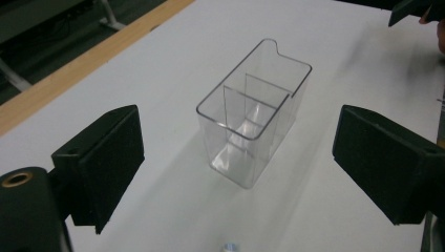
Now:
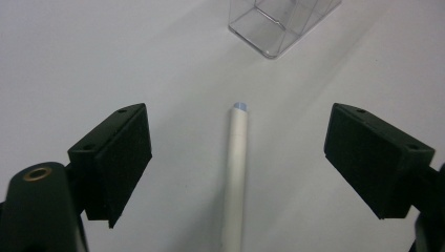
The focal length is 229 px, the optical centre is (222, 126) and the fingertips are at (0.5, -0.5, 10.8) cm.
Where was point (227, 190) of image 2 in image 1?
out of view
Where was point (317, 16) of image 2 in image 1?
[279, 137]
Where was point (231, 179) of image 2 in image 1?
out of view
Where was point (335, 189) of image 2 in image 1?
out of view
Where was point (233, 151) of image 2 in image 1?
out of view
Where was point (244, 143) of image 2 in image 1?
out of view
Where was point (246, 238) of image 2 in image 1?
out of view
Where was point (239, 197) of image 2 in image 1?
out of view
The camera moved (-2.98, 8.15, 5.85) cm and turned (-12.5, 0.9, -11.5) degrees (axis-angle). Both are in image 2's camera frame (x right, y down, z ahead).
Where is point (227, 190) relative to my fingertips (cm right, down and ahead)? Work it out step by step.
In image 1: out of view, so can't triangulate
Depth by eye ≈ 15.3 cm
Right of the camera = (x - centre x) * depth / focal length = (227 - 222) * 15.3 / 229 = 0.3 cm
Down from the camera = (y - centre y) * depth / focal length = (190 - 126) * 15.3 / 229 = 4.3 cm
From the fingertips = (right, down, depth) - fingertips = (0.3, 4.3, 15.3) - (0.5, -0.5, 10.8) = (-0.2, 4.8, 4.5) cm
Between the fingers? no
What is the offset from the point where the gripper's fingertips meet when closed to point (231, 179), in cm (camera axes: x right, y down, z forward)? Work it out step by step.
In image 1: out of view, so can't triangulate
Depth by eye ≈ 15.5 cm
Right of the camera = (x - centre x) * depth / focal length = (231 - 222) * 15.5 / 229 = 0.6 cm
Down from the camera = (y - centre y) * depth / focal length = (179 - 126) * 15.5 / 229 = 3.6 cm
From the fingertips = (right, down, depth) - fingertips = (0.6, 3.6, 15.5) - (0.5, -0.5, 10.8) = (0.1, 4.1, 4.7) cm
Between the fingers? no
